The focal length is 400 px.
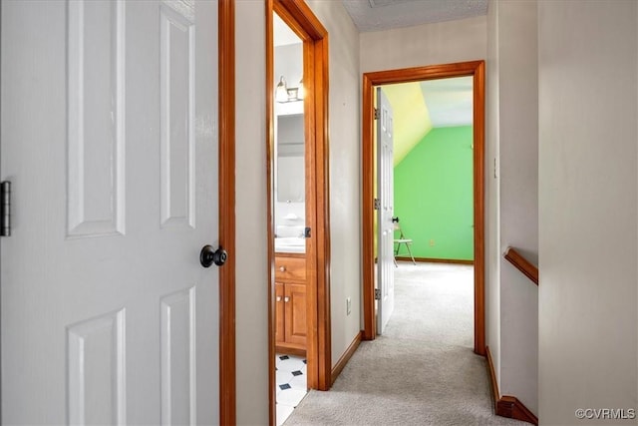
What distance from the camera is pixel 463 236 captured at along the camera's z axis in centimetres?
753

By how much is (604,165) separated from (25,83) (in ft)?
3.09

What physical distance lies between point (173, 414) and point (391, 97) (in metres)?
4.49

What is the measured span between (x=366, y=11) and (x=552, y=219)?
2.52m

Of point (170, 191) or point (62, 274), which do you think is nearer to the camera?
point (62, 274)

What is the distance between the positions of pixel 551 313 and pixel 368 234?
2.33 metres

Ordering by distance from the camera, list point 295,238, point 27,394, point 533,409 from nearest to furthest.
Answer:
point 27,394, point 533,409, point 295,238

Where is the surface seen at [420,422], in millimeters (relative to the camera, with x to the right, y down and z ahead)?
(514, 1064, 2010)

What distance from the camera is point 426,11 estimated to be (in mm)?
2840

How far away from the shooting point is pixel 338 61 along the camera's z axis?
2684 mm

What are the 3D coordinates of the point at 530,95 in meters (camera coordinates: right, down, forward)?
(1.09, -0.61, 2.04)

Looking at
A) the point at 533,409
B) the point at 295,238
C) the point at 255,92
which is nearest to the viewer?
the point at 255,92

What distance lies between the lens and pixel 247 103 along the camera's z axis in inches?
59.1

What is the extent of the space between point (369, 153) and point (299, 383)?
178 centimetres

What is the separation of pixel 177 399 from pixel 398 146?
6.44 m

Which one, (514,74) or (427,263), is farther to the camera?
(427,263)

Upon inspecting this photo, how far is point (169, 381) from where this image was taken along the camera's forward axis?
1.06m

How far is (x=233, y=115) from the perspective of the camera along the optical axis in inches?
54.0

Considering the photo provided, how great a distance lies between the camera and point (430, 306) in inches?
171

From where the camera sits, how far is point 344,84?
9.21 feet

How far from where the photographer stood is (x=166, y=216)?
3.47 ft

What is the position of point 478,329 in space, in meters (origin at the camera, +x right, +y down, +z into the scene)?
(1.19, 0.87, 2.95)

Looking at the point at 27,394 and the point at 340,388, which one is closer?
the point at 27,394
